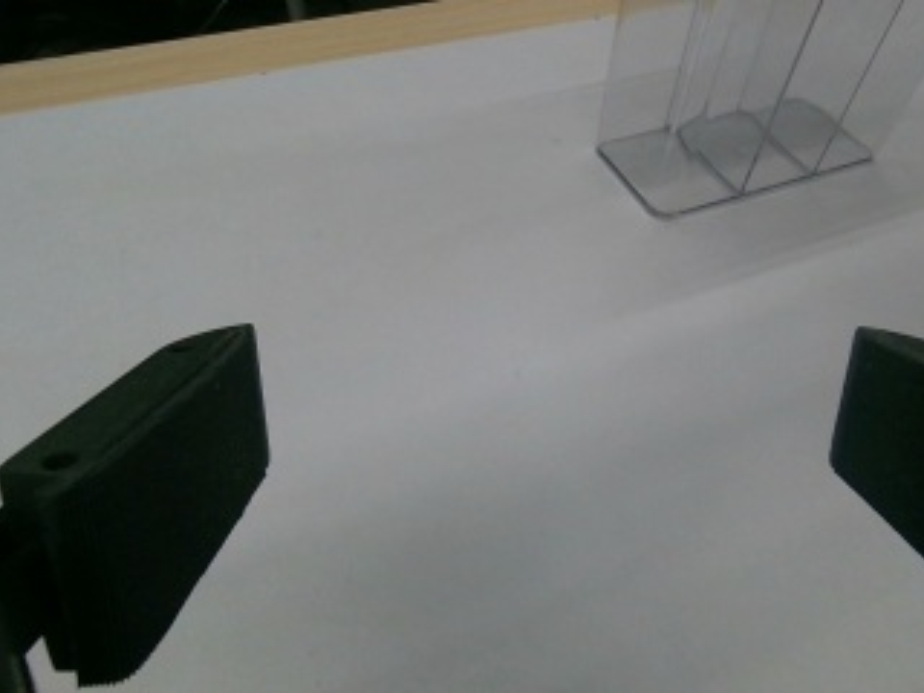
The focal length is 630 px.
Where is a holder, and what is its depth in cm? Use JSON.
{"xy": [760, 88], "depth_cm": 23.3}
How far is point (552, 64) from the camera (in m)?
0.347
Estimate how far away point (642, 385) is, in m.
0.216
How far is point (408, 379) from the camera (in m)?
0.213
